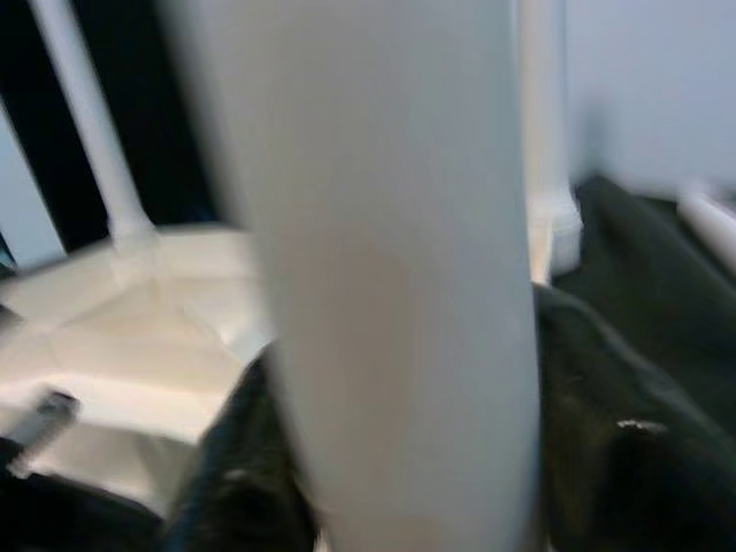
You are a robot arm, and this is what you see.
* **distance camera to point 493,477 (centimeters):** 6.1
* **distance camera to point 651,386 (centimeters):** 5.9
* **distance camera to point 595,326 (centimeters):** 6.7
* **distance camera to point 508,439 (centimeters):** 6.0
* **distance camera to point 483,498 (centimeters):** 6.0
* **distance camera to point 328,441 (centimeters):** 6.1
